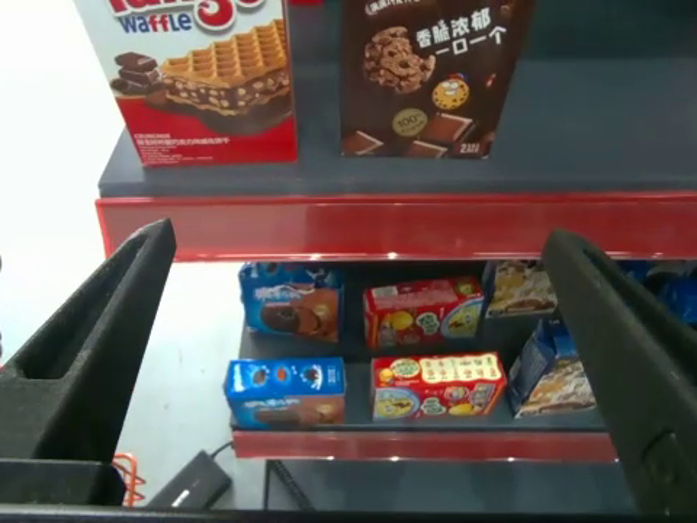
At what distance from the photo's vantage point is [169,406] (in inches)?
47.69

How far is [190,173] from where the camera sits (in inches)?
11.73

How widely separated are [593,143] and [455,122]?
99 millimetres

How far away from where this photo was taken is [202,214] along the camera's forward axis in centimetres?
29.1

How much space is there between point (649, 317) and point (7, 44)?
3198 mm

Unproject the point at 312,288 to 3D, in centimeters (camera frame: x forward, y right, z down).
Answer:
(63.5, -4.8, 3.6)

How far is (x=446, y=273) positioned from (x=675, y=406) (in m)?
0.585

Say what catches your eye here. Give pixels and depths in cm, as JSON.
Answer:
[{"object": "waffle box", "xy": [198, 73], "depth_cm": 25.2}]

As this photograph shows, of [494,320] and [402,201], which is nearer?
[402,201]

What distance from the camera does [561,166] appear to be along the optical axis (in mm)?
295

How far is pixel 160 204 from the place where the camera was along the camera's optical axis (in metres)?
0.291

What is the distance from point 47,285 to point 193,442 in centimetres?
80.1

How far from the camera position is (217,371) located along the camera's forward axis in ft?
4.195

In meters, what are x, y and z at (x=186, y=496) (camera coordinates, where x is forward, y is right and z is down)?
(1.012, -0.358, 0.519)

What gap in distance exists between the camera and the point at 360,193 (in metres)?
0.289

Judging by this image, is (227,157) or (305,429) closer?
(227,157)

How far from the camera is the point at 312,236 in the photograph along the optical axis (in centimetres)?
29.4

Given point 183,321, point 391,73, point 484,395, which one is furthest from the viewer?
point 183,321
